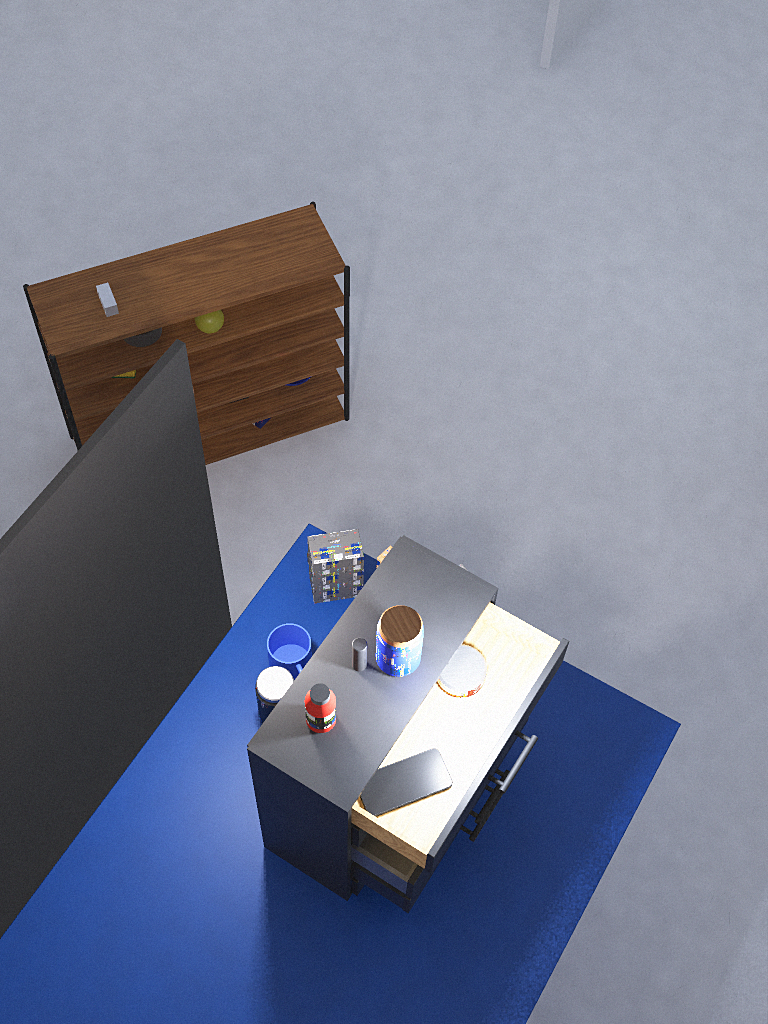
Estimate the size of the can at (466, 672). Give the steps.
Real size: about 8.6 cm
Opposite edges: (451, 695), (480, 653)
Size in pixels = sqrt((480 - 451)^2 + (695 - 653)^2) = 51 px
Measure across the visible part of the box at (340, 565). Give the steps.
Real size: about 10.9 cm
Opposite edges: (309, 570), (363, 562)
Size in pixels = sqrt((363 - 309)^2 + (570 - 562)^2) = 55 px
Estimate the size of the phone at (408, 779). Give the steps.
Real size: about 14.4 cm
Opposite edges: (361, 798), (445, 766)
Size in pixels = sqrt((445 - 361)^2 + (798 - 766)^2) = 90 px
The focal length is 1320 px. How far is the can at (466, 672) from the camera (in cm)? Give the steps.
Depth = focal length * real size / size in pixels = 1320 * 8.6 / 51 = 222.6 cm
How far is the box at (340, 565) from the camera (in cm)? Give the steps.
Depth = focal length * real size / size in pixels = 1320 * 10.9 / 55 = 261.6 cm
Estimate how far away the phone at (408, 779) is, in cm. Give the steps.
Depth = focal length * real size / size in pixels = 1320 * 14.4 / 90 = 211.2 cm
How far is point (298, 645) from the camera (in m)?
2.67
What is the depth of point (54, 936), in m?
2.37
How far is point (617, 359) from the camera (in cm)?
413.3
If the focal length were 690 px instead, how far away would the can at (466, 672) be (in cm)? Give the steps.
Depth = focal length * real size / size in pixels = 690 * 8.6 / 51 = 116.4 cm
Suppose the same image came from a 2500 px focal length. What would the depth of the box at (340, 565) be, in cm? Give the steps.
Depth = focal length * real size / size in pixels = 2500 * 10.9 / 55 = 495.5 cm
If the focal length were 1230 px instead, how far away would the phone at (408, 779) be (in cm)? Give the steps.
Depth = focal length * real size / size in pixels = 1230 * 14.4 / 90 = 196.8 cm
